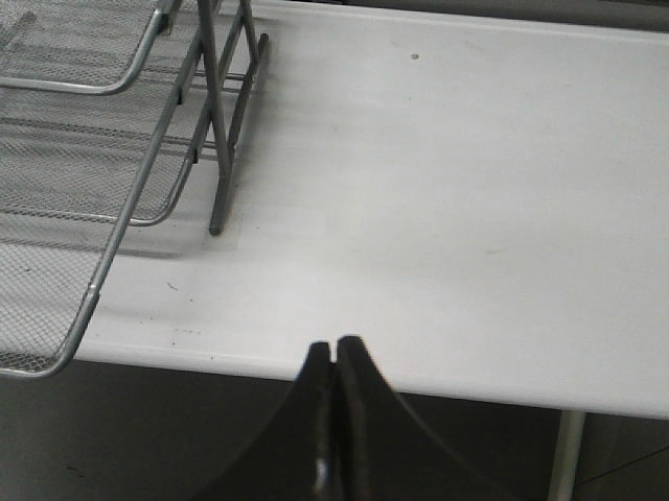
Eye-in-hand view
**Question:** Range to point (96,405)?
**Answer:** ~1042 millimeters

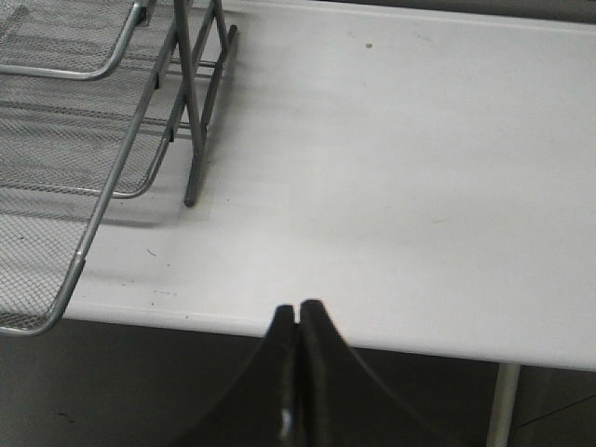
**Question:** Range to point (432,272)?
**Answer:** ~418 millimeters

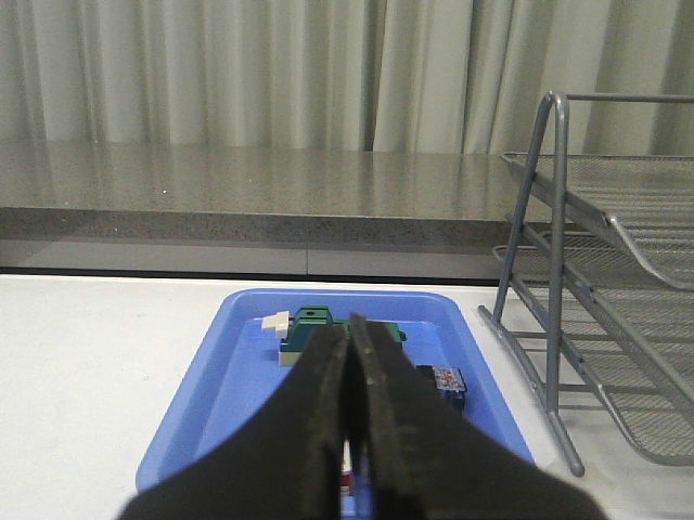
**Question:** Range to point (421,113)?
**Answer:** ~1179 millimeters

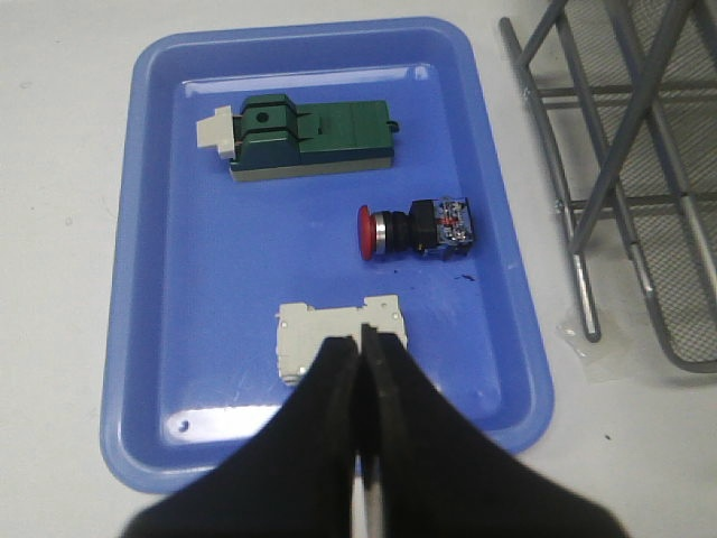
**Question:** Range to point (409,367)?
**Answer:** ~101 millimeters

